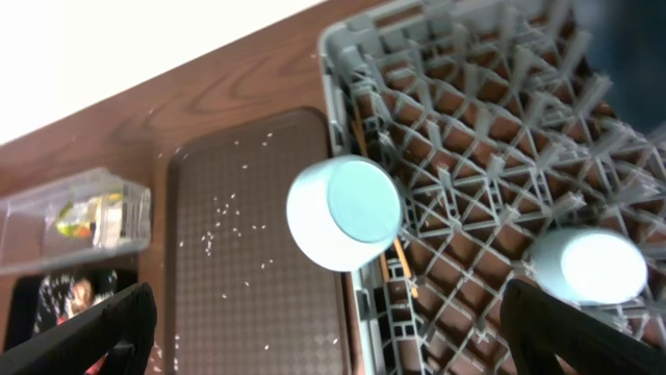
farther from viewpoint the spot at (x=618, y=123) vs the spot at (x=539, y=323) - The spot at (x=618, y=123).
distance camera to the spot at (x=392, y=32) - 44.3 cm.
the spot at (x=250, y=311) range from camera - 48.4 cm.
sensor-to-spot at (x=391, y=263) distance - 41.3 cm.
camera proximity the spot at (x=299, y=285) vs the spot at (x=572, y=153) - The spot at (x=572, y=153).
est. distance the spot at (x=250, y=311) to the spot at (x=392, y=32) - 43.2 cm.
